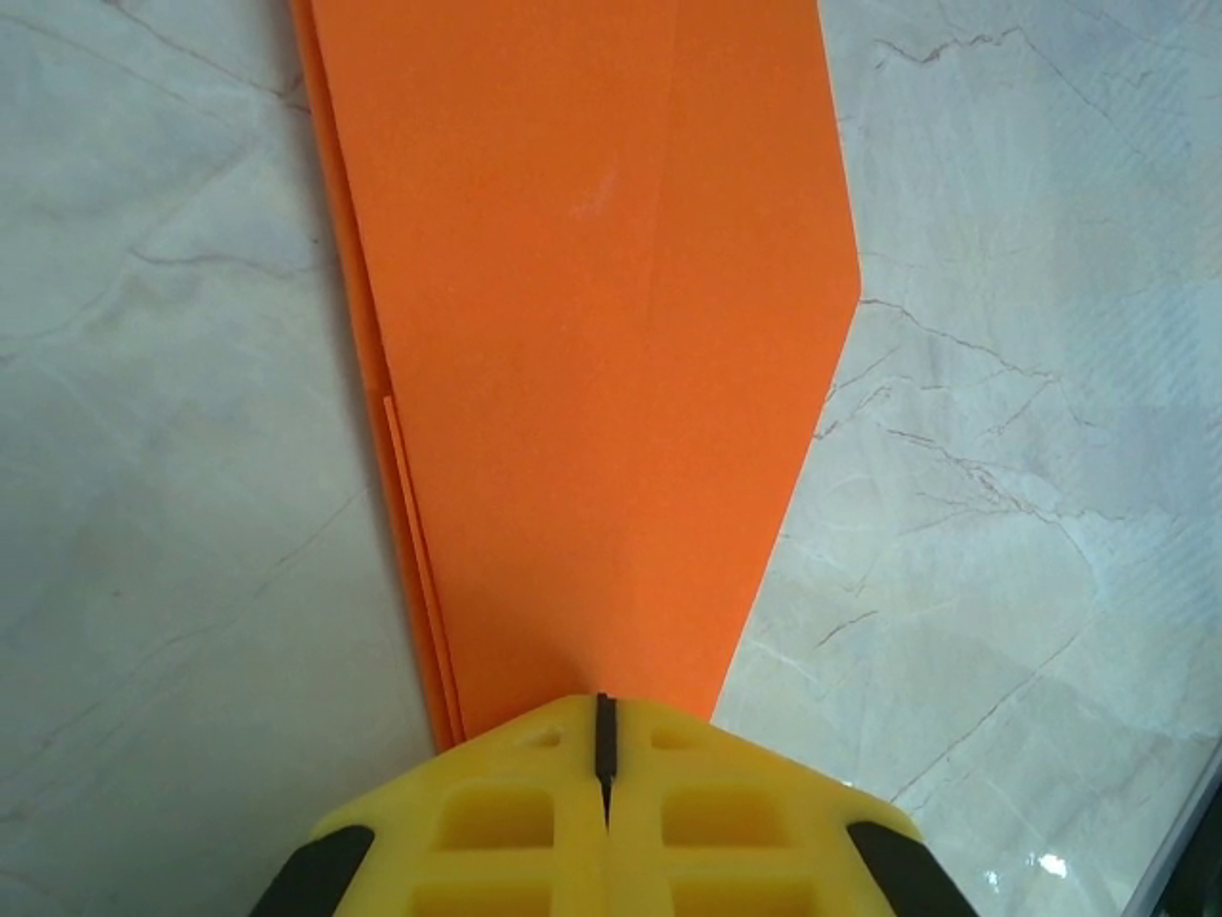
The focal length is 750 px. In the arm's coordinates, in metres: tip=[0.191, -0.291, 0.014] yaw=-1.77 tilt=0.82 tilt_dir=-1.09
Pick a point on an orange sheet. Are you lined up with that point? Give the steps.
Orange sheet: pixel (592, 201)
Going straight down, the gripper lands at: (583, 735)
Gap right in the picture ≈ -0.002 m
Gap up in the picture ≈ 0.067 m
Picture right, in the arm's axes = (cos(yaw), sin(yaw)) = (cos(-1.77), sin(-1.77)) = (-0.198, -0.980)
Picture up, in the arm's axes = (-sin(yaw), cos(yaw)) = (0.980, -0.198)
Move = gap right × picture right + gap up × picture up = -0.002 × (-0.198, -0.980) + 0.067 × (0.980, -0.198) = (0.066, -0.011) m
Goal = tip + move = (0.191, -0.291) + (0.066, -0.011) = (0.257, -0.302) m
Length of the move = √(0.066² + (-0.011)²) = 0.067 m
Lined up (within 0.02 m)? 0.067 ≥ 0.02, so no
